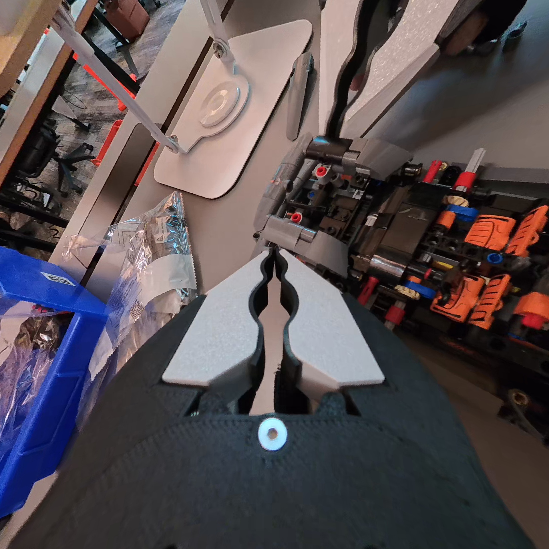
### Find the distance between the model at (326, 208) and the camera. Tell me briefly.
The depth of the model at (326, 208) is 5.6 in.

### From the camera, how far is the spot at pixel (491, 45)? Use a full sentence.
The camera depth at the spot at pixel (491, 45) is 6.0 in.

### Depth check: which is nearer the camera, the spot at pixel (165, 84) or the spot at pixel (496, 229)? Use a full sentence.
From the camera's viewpoint, the closer of the spot at pixel (165, 84) and the spot at pixel (496, 229) is the spot at pixel (496, 229).

